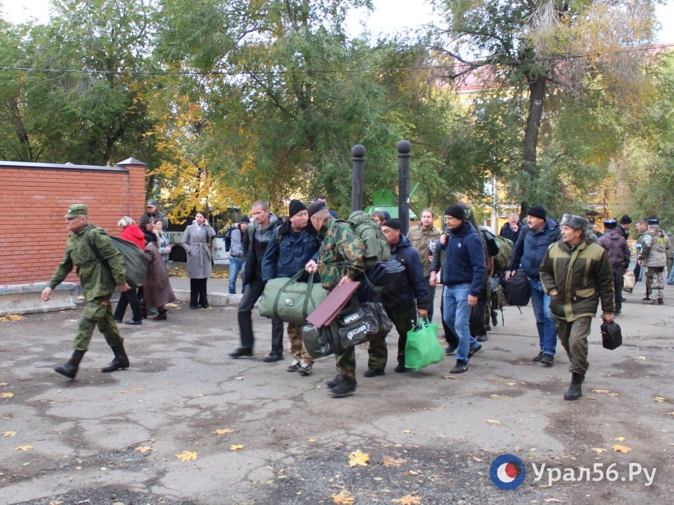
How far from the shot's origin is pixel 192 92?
60.4 ft

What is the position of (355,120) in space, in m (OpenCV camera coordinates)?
(0.48, -3.48, 18.23)

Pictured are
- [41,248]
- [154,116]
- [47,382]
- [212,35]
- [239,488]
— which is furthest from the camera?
[154,116]

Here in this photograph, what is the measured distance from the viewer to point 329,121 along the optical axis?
1798 centimetres

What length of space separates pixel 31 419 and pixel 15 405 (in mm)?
532

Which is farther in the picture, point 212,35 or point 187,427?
point 212,35

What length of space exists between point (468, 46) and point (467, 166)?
352cm

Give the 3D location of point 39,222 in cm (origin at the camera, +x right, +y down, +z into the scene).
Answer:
(-531, -54, 1241)

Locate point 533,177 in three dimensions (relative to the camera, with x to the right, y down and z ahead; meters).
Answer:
(5.62, -2.16, 19.86)

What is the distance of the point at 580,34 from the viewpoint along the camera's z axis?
17.2m

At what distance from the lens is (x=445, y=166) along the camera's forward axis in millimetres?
21156

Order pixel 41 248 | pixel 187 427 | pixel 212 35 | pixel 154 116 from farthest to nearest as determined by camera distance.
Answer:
pixel 154 116, pixel 212 35, pixel 41 248, pixel 187 427

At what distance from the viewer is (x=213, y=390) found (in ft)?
21.6

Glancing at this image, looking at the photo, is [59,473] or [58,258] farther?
[58,258]

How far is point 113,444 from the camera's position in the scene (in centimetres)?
506

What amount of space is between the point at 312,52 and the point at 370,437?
1352 cm

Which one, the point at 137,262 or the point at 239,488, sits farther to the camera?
the point at 137,262

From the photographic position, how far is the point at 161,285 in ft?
35.3

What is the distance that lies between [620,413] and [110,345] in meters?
5.01

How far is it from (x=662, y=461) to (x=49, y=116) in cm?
2371

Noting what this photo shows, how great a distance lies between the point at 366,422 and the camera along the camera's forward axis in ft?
18.2

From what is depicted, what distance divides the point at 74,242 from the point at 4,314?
478 centimetres

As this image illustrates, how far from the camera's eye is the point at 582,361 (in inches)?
244
